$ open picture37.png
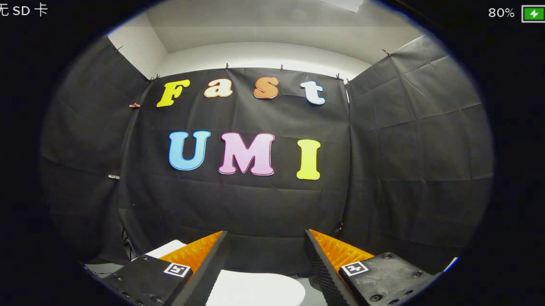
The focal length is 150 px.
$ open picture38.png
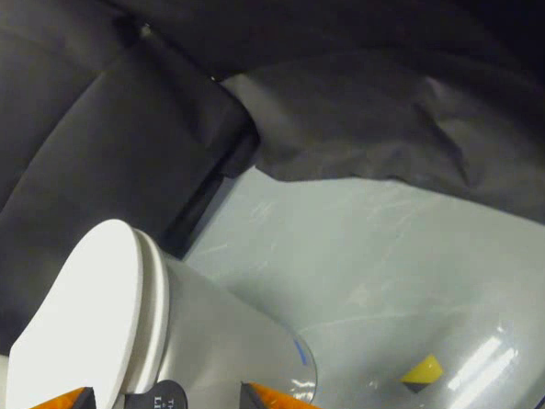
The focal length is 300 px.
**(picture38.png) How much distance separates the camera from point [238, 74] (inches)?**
34.8

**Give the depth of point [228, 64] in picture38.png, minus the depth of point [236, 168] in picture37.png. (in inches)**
-6.7

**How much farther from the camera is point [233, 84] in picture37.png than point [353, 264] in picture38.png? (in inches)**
19.8

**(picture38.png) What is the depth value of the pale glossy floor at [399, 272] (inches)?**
22.6

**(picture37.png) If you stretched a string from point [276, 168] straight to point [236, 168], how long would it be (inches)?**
10.7

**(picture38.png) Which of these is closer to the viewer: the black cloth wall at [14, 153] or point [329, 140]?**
black cloth wall at [14, 153]

